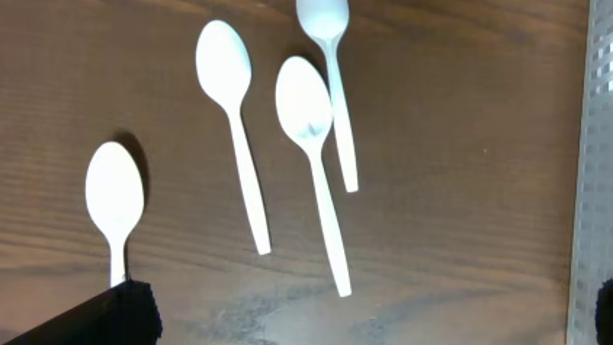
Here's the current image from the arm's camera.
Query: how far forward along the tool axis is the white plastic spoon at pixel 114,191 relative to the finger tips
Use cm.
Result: 20.1
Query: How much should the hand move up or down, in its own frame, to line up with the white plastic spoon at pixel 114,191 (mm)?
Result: down 100
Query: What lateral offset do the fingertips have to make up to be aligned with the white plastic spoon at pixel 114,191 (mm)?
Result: left 175
